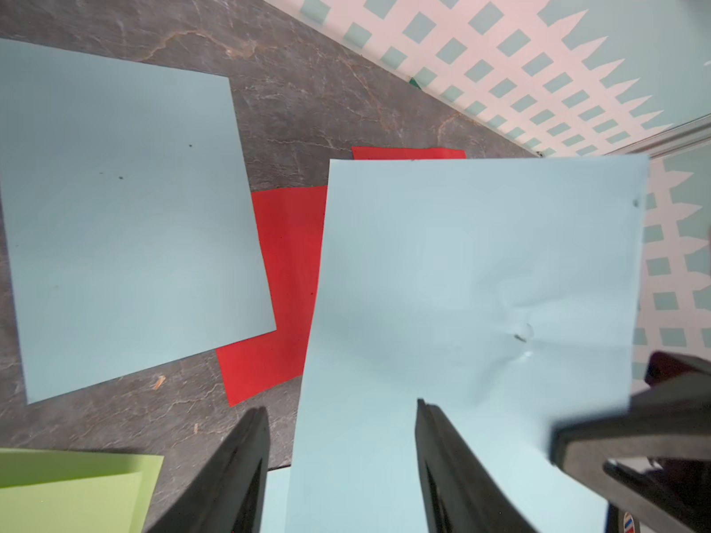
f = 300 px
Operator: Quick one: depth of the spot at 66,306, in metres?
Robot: ~0.17 metres
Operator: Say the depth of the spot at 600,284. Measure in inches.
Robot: ~5 inches
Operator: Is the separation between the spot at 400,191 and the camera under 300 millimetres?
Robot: yes
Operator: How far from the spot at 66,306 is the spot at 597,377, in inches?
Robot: ~11 inches
